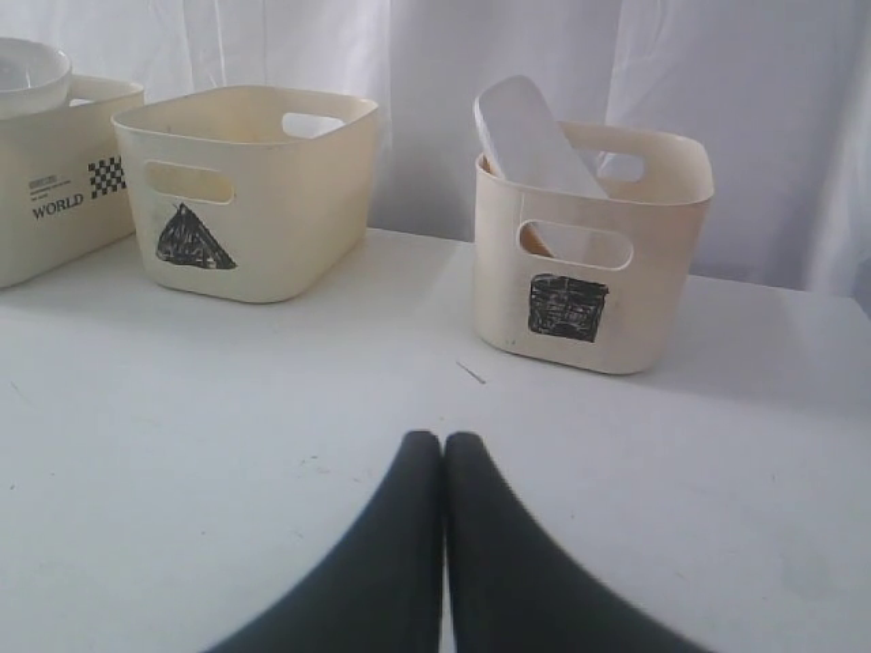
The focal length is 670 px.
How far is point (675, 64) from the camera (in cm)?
69.8
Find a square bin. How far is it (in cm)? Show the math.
Position in the image: (652, 313)
Edges: (475, 232), (691, 260)
Size in the image = sqrt((691 - 475)^2 + (260 - 232)^2) = 218 px
True size: about 15.3 cm
Depth = focal length * true size / size in the image = 670 * 15.3 / 218 = 47.0 cm
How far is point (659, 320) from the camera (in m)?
0.483
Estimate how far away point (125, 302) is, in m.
0.565
